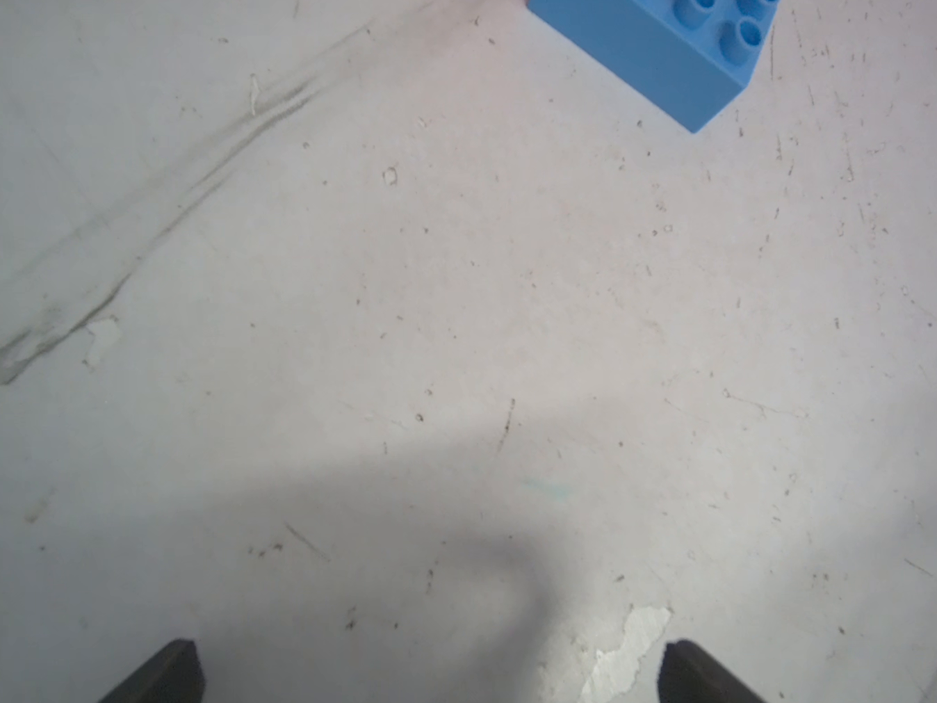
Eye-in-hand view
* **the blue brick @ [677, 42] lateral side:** right
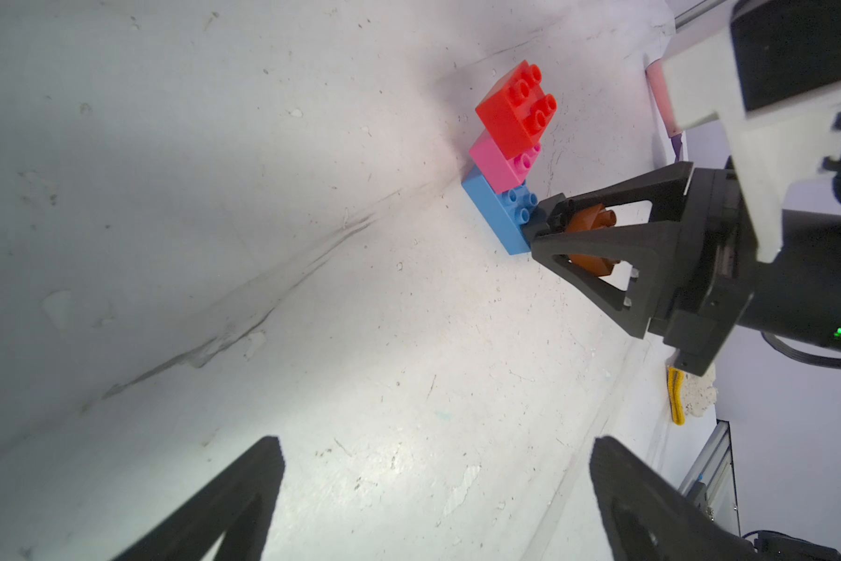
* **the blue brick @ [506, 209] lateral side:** right
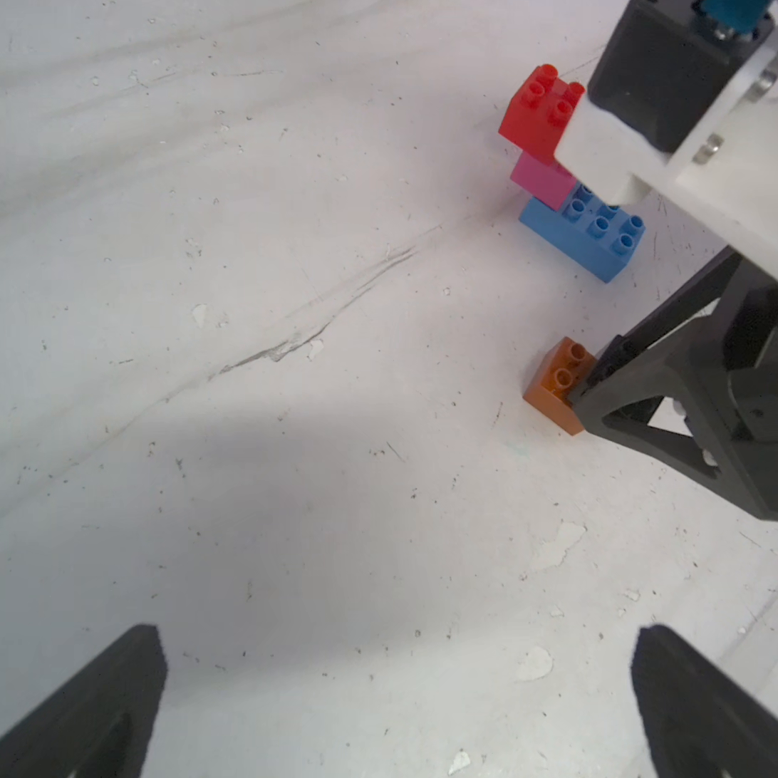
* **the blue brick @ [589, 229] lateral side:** right
